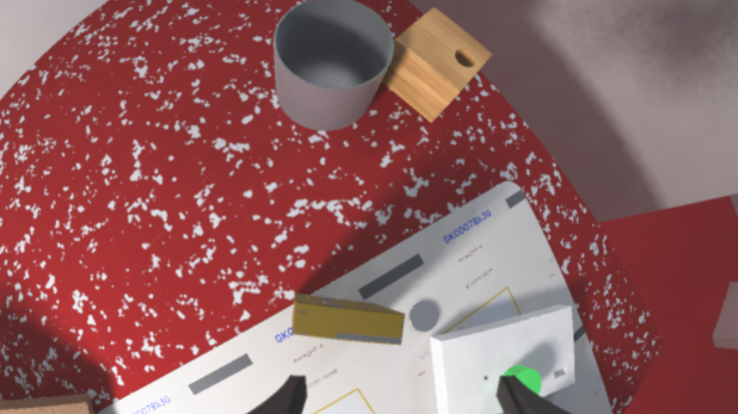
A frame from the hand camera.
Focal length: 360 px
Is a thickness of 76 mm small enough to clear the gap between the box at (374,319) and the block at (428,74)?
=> Yes
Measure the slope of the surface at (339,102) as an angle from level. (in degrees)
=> 90
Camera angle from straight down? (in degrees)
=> 16
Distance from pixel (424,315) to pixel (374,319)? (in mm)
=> 96
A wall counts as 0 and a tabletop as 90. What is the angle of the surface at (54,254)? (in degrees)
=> 90
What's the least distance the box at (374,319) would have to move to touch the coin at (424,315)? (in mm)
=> 29
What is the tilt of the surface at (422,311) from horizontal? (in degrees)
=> 0
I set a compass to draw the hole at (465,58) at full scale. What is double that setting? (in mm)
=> 18
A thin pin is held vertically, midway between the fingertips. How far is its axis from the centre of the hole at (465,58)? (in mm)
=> 221
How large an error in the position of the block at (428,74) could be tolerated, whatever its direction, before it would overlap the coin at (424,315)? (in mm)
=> 151
